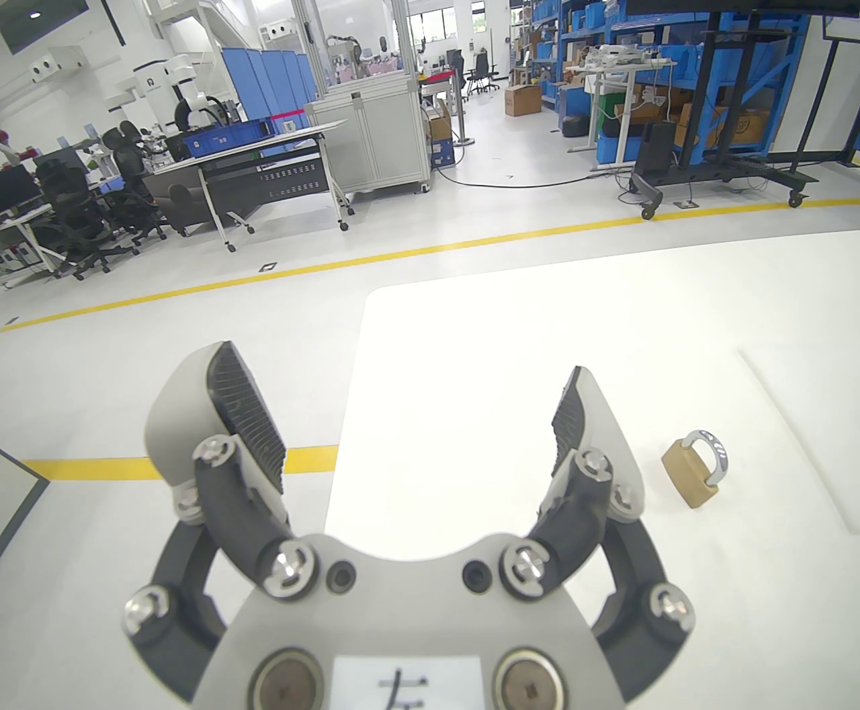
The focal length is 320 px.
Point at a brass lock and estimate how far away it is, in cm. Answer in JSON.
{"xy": [688, 472], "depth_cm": 23.7}
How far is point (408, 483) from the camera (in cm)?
29.4
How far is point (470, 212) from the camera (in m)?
2.469
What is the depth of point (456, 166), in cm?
340.9
